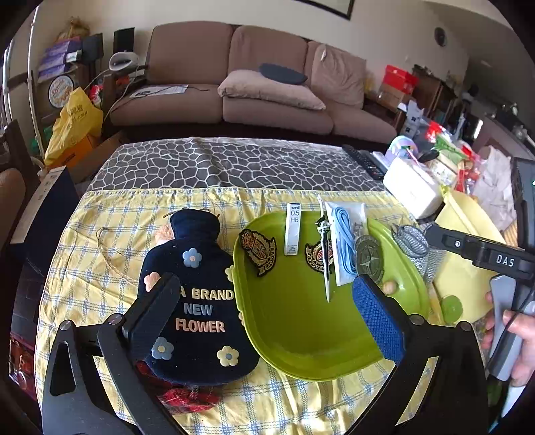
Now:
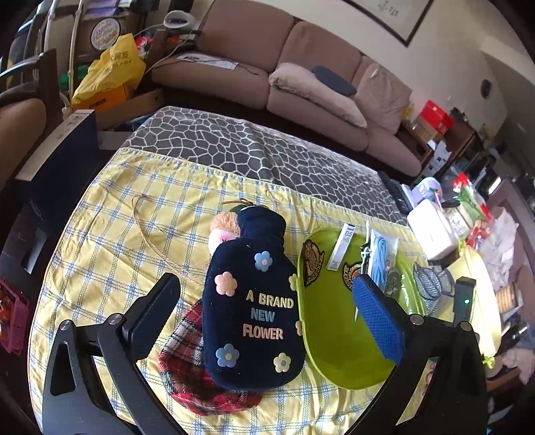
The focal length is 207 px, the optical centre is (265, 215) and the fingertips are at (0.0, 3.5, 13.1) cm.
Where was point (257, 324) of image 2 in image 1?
[191, 318]
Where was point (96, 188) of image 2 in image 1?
[68, 231]
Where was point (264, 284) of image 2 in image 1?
[198, 279]
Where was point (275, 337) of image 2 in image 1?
[215, 330]
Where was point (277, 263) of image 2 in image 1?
[207, 258]
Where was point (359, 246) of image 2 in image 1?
[314, 223]
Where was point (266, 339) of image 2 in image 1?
[204, 332]
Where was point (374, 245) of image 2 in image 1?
[333, 218]
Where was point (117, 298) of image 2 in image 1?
[92, 317]
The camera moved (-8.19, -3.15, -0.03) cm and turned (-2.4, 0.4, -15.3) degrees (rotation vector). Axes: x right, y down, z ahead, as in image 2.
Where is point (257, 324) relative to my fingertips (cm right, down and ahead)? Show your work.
In image 1: (191, 318)
Lens distortion: too large to triangulate
Depth by eye ≈ 16.6 cm
Right of the camera ≈ -0.8 cm
Down from the camera ≈ 9.7 cm
From the fingertips = (right, down, depth) - fingertips = (-0.8, 9.7, 16.6) - (0.0, 3.5, 13.1) = (-0.8, 6.2, 3.5) cm
Between the fingers? no
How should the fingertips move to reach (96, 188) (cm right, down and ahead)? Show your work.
In image 1: (68, 231)
Lens distortion: too large to triangulate
Depth by eye ≈ 22.2 cm
Right of the camera ≈ -24.3 cm
Down from the camera ≈ -4.0 cm
From the fingertips = (right, down, depth) - fingertips = (-24.3, -4.0, 22.2) - (0.0, 3.5, 13.1) = (-24.3, -7.5, 9.1) cm
Between the fingers? no
